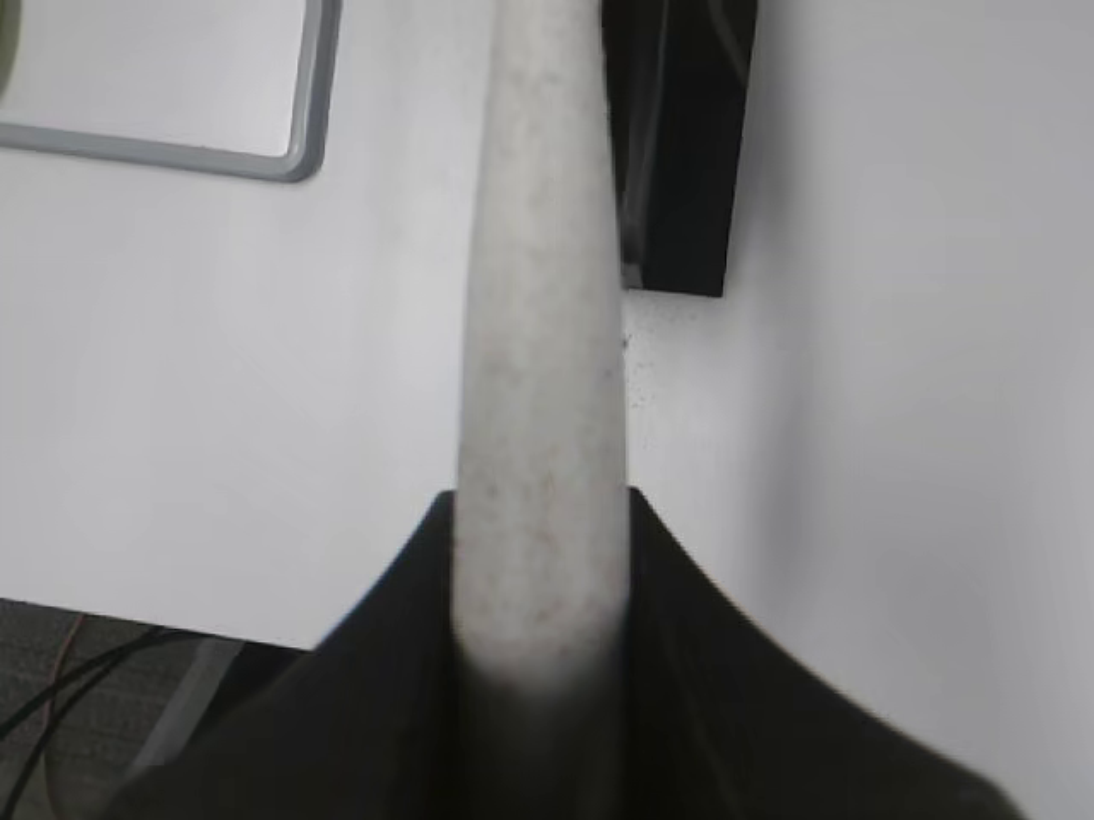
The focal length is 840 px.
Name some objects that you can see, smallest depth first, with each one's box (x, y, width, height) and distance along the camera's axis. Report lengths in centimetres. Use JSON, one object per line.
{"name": "black box", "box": [602, 0, 154, 297], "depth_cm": 29.1}
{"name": "white tray", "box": [0, 0, 340, 183], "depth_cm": 34.6}

